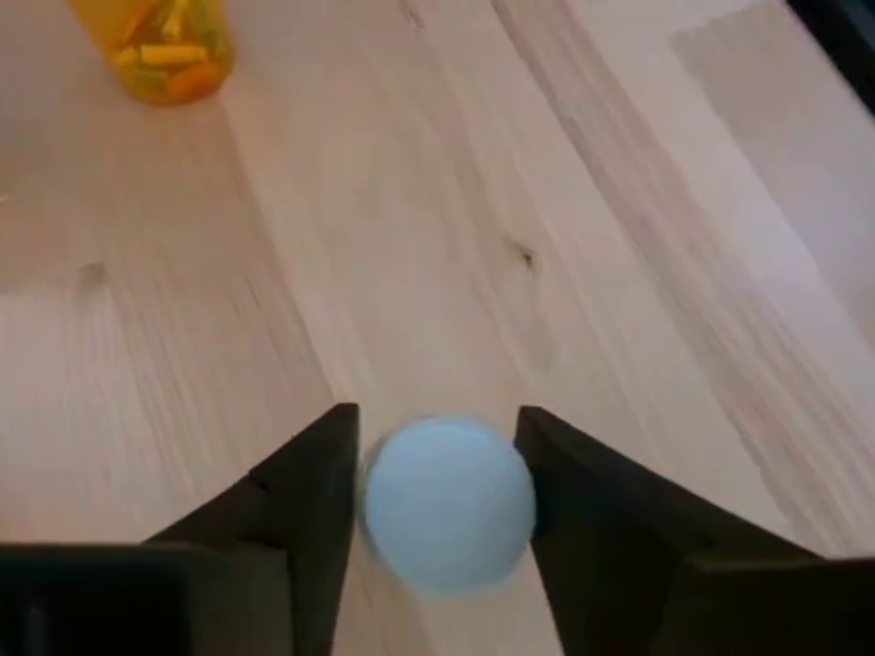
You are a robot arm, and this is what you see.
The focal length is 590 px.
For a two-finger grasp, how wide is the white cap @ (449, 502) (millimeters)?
26 millimeters.
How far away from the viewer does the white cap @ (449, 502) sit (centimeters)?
8.8 centimeters.
